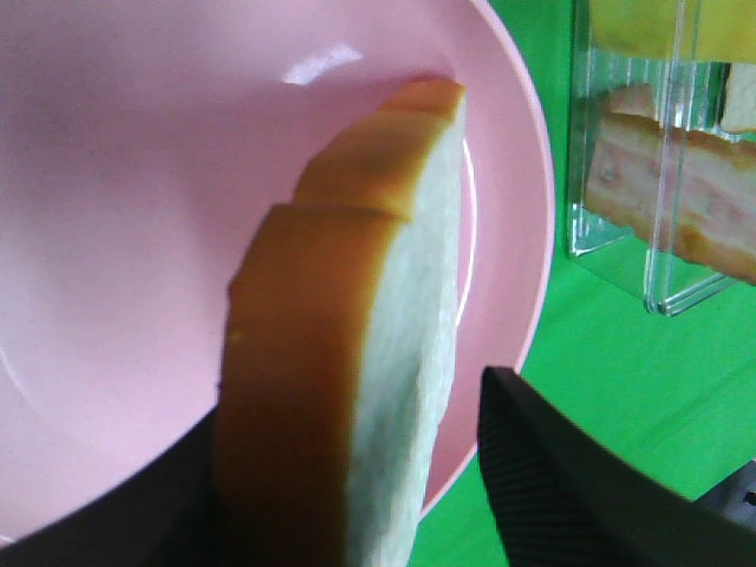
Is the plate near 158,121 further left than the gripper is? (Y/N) Y
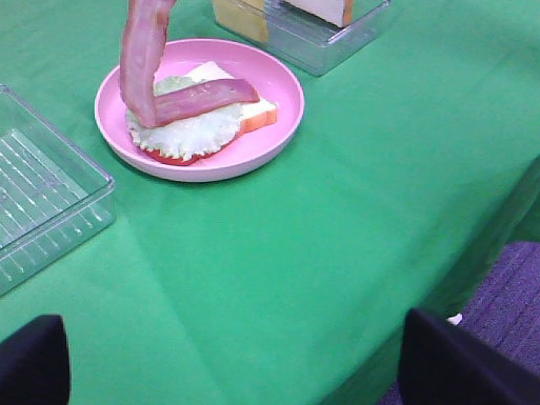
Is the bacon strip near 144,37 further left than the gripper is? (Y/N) Y
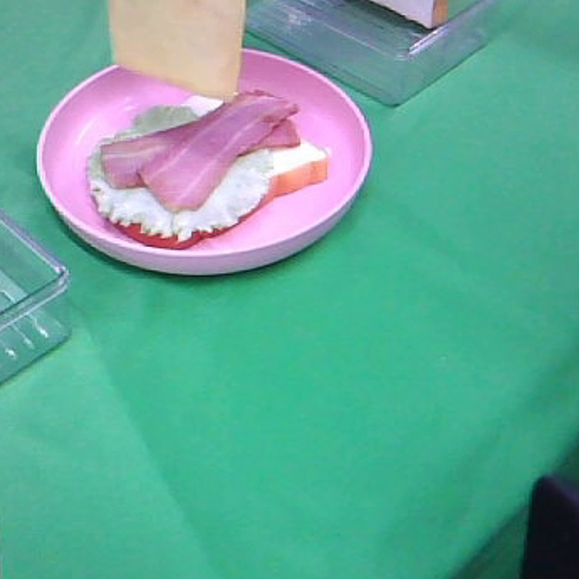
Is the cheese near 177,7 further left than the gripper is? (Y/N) Y
